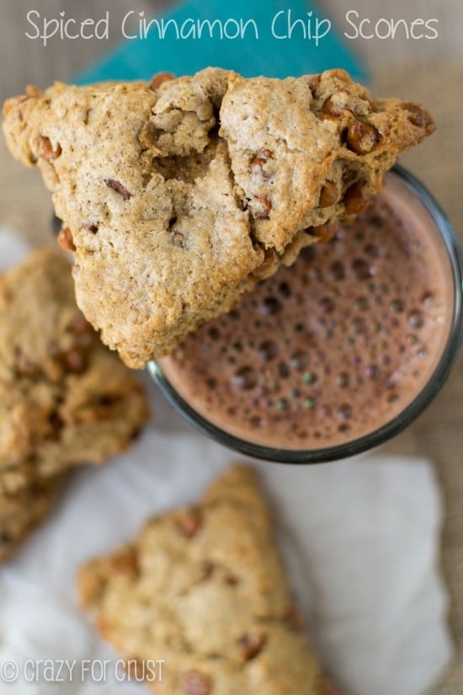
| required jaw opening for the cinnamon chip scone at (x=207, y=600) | 0.074 metres. |
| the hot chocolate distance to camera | 0.277 metres. |
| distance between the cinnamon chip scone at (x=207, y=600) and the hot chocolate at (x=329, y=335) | 0.090 metres. |
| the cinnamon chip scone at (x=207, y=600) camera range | 0.312 metres. |
